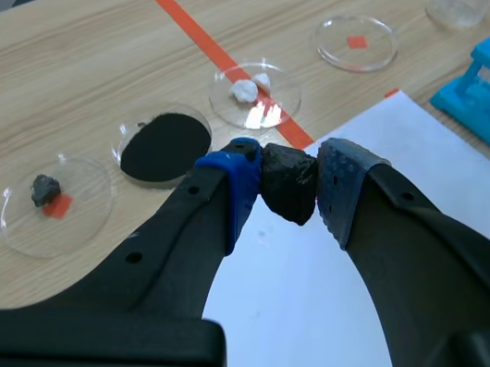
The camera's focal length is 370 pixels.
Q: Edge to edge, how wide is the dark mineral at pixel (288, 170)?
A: 0.022m
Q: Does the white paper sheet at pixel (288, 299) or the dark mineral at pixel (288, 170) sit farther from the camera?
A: the white paper sheet
